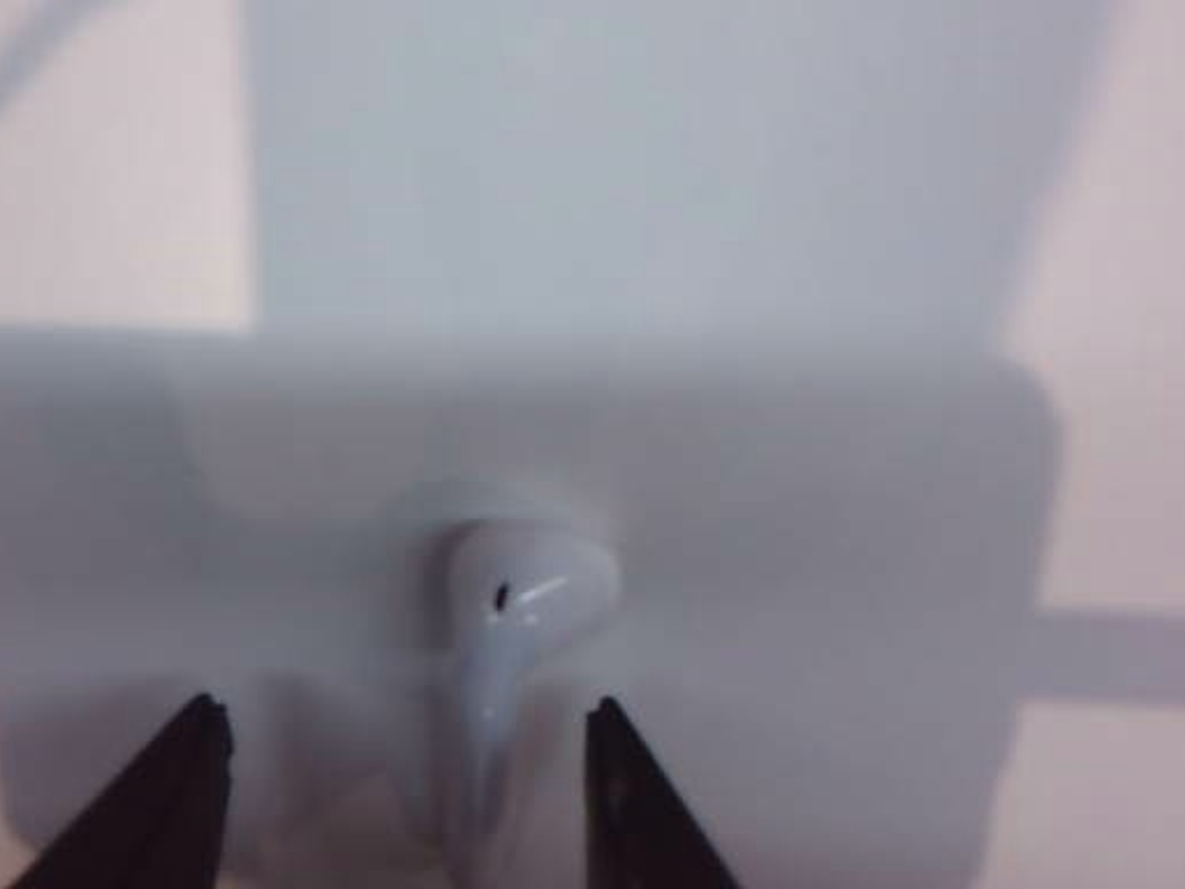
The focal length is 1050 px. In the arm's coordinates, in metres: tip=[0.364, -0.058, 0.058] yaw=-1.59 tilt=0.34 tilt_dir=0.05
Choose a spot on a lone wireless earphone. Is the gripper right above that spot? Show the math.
Lone wireless earphone: at (501, 658)
Where the gripper would land: (433, 646)
Gap right in the picture ≈ 0.008 m
Gap up in the picture ≈ 0.001 m
Picture right, in the arm's axes = (cos(yaw), sin(yaw)) = (cos(-1.59), sin(-1.59)) = (-0.019, -1.000)
Picture up, in the arm's axes = (-sin(yaw), cos(yaw)) = (1.000, -0.019)
Move = gap right × picture right + gap up × picture up = 0.008 × (-0.019, -1.000) + 0.001 × (1.000, -0.019) = (0.001, -0.008) m
Goal = tip + move = (0.364, -0.058) + (0.001, -0.008) = (0.365, -0.066) m
Length of the move = √(0.001² + (-0.008)²) = 0.008 m
Lined up (within 0.02 m)? 0.008 < 0.02, so yes
